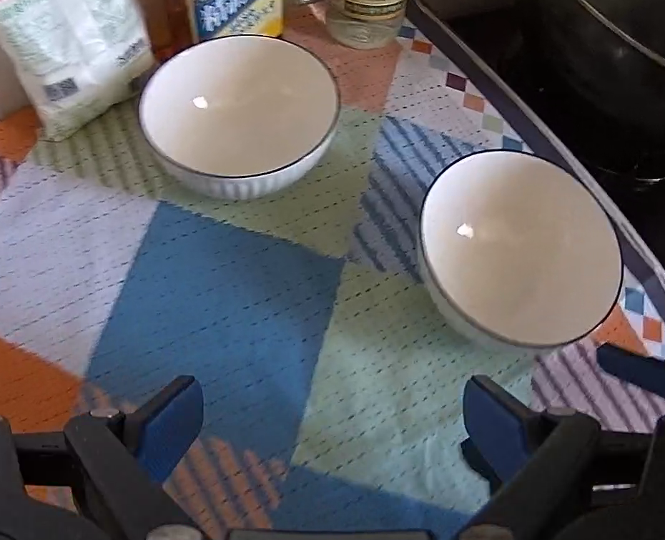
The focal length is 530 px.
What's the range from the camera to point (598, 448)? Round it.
Roughly 3 in.
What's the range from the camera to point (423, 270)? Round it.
Roughly 10 in.
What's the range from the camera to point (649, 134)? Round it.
Roughly 14 in.
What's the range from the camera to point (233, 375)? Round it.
Roughly 11 in.
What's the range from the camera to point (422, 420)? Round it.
Roughly 11 in.
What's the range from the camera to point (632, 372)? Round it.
Roughly 10 in.
